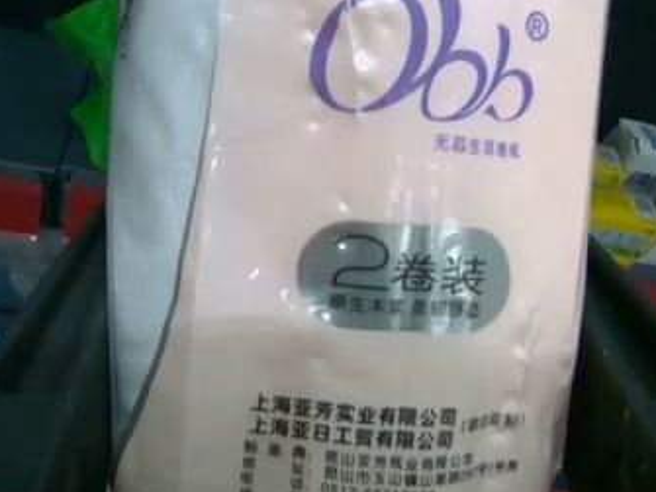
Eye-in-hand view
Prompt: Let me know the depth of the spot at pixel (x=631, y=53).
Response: Around 66.3 centimetres

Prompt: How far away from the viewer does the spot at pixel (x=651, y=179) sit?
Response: Around 46.2 centimetres

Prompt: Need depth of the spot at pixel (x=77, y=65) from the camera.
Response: Around 43.6 centimetres

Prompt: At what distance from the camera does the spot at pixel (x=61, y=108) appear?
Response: Around 40.5 centimetres

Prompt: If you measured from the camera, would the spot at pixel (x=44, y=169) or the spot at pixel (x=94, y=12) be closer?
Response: The spot at pixel (x=94, y=12)

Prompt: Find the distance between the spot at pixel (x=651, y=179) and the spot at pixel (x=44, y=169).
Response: Around 40.0 centimetres

